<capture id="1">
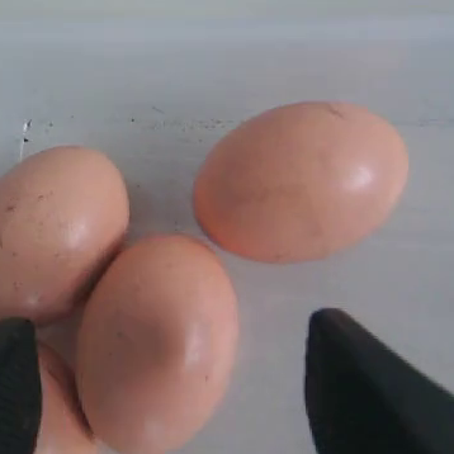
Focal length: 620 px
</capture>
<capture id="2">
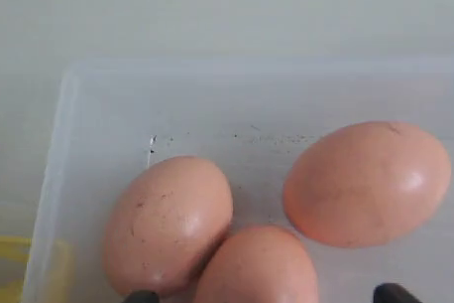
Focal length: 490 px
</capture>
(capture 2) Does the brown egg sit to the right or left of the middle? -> Right
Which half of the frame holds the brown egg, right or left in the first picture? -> Right
